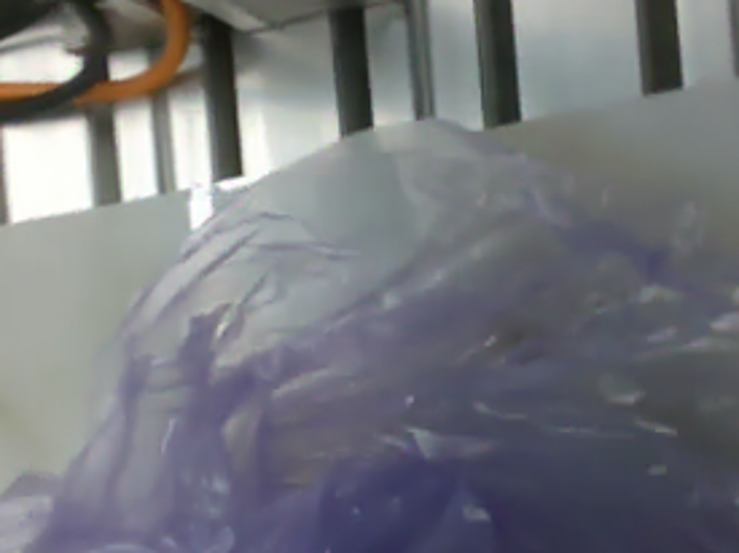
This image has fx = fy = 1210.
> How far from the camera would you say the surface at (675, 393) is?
roughly 24.7 centimeters
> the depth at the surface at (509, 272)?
roughly 24.8 centimeters
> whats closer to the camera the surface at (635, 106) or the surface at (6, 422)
the surface at (635, 106)
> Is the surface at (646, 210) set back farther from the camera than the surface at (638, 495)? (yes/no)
yes
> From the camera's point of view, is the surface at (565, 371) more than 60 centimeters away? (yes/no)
no
